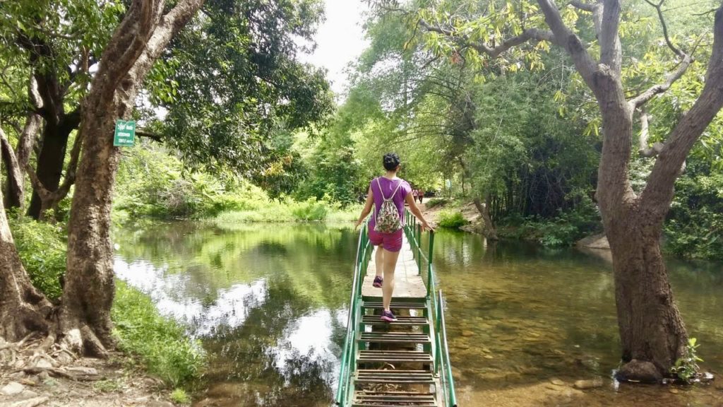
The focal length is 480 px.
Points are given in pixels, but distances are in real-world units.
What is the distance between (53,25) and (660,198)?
9.15 metres

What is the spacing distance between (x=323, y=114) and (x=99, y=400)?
8759mm

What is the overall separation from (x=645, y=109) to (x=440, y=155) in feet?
51.8

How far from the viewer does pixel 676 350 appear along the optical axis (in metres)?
6.12

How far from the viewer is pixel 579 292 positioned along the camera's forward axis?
11.8 meters

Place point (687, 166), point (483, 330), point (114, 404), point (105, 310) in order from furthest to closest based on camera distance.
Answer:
point (687, 166) → point (483, 330) → point (105, 310) → point (114, 404)

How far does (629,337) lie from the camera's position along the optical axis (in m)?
6.36

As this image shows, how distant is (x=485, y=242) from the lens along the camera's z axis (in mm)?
22922

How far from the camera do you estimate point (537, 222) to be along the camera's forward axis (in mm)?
22891

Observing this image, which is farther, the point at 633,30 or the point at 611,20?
the point at 633,30

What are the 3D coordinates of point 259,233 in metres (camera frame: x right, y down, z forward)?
(-6.03, 1.77, 28.22)

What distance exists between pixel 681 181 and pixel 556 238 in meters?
5.37

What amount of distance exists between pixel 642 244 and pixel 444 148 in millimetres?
18433

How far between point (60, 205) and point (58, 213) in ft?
1.73

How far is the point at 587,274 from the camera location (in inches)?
559

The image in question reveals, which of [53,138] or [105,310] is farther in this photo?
[53,138]

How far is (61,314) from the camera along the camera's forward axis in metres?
5.30

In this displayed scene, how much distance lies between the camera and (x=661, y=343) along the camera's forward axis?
6.08m

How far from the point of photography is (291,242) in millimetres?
23625

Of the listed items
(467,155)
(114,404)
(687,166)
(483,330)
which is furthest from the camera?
(467,155)

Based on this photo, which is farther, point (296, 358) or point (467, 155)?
point (467, 155)

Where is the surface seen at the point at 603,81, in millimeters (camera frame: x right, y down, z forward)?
(3333, -1679, 6582)

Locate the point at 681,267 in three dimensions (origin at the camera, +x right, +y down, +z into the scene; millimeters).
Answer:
(9921, 1980, 14797)
